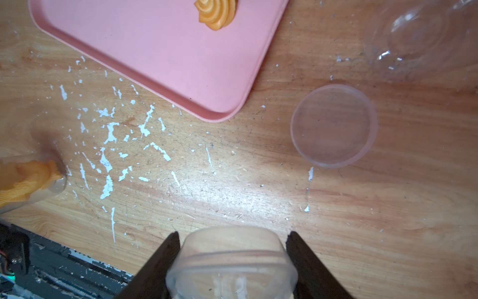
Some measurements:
How far is the tray from me, looking through this camera (centimeters)? Just the number. 17.3
Does the smaller lid at (x=334, y=123) have a width larger than 4 centimetres? (yes/no) Yes.
What's the distance from my viewpoint to the smaller lid at (x=334, y=123) (centimeters)? Just the number. 14.4
